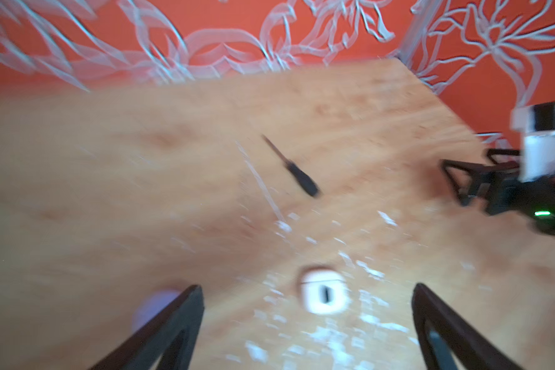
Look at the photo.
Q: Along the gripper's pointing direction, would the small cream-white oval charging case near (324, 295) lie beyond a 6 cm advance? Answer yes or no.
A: yes
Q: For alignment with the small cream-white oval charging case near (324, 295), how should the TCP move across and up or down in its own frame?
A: The gripper should go 2.7 cm right and 16.5 cm down.
